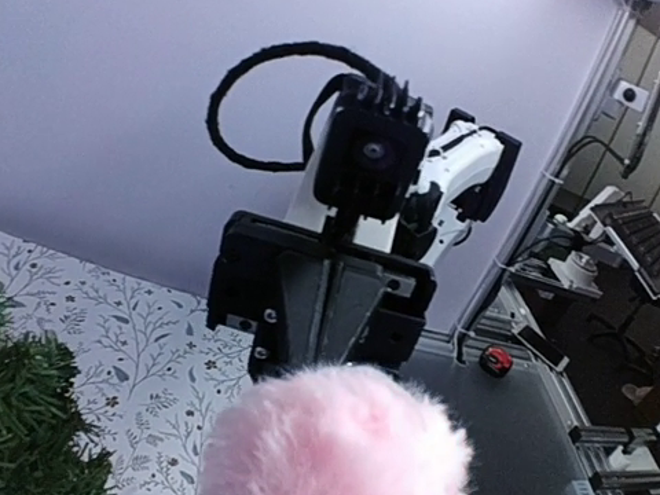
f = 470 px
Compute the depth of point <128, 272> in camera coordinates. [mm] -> 815 mm
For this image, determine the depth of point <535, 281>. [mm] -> 1270 mm
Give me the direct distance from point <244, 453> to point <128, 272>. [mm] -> 835 mm
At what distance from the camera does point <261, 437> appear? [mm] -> 63 mm
